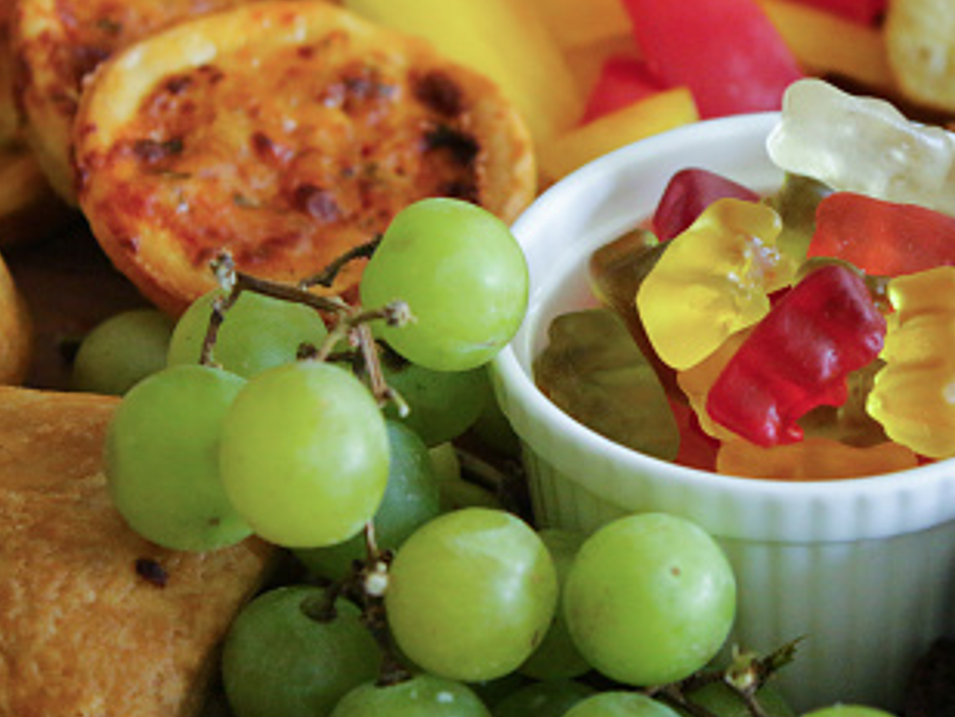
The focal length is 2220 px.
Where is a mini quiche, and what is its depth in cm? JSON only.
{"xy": [279, 143], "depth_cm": 31.6}
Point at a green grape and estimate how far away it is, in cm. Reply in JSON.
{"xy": [174, 458], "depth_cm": 23.0}
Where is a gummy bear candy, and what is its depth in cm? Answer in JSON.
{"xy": [904, 239], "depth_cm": 26.3}
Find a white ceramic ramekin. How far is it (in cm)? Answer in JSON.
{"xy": [811, 530], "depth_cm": 24.3}
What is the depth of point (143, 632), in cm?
24.0
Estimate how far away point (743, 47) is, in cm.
33.5
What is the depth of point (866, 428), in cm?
25.6
